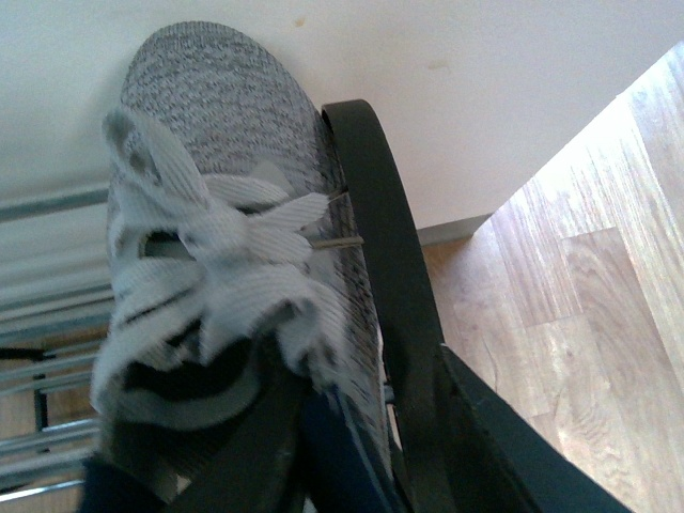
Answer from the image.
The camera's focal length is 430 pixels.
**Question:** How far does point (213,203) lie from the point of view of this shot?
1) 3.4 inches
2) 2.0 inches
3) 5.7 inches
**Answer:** 1)

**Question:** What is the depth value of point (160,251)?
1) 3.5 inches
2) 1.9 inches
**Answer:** 1)

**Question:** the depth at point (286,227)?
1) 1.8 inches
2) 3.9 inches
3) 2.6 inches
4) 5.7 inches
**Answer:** 2)

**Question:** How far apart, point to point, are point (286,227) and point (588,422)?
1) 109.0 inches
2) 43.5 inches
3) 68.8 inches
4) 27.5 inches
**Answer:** 4)

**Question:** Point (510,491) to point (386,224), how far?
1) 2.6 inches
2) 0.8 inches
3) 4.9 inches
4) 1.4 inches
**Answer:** 1)

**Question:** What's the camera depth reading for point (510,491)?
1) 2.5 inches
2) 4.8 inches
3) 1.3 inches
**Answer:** 1)

